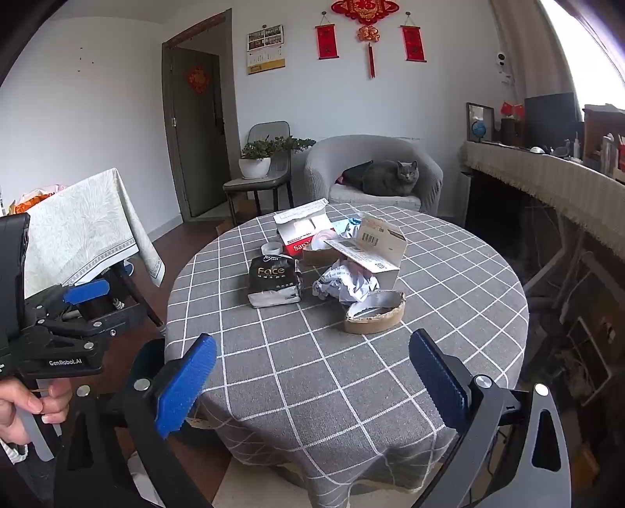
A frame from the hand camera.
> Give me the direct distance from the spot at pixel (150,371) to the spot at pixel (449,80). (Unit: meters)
2.170m
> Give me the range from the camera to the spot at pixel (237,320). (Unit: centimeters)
22.4cm
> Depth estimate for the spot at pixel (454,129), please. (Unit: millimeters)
1275mm
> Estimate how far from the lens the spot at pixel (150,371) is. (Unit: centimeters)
48.1cm
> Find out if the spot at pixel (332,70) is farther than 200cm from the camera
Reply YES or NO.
NO
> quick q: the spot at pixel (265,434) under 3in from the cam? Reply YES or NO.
NO
